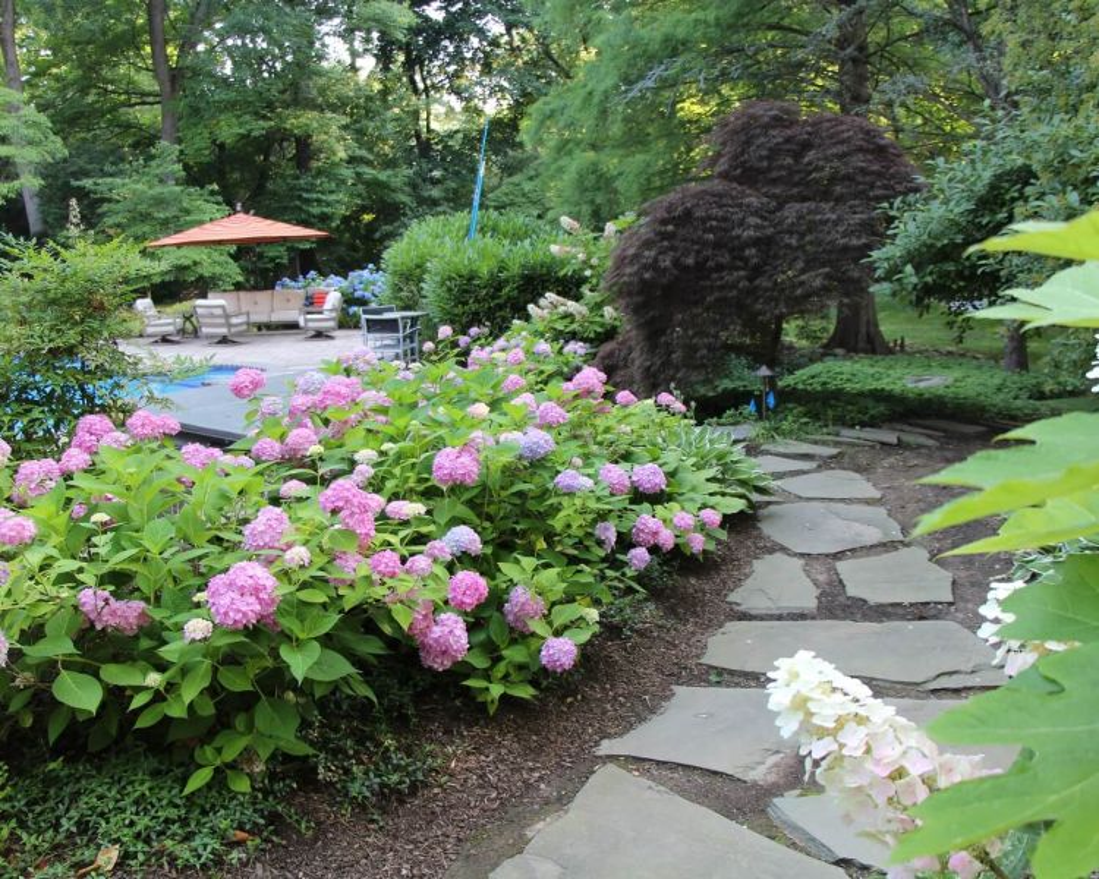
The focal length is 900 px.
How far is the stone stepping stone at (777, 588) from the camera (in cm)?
334.4
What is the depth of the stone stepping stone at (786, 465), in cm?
499.6
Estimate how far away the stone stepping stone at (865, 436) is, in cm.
557.4
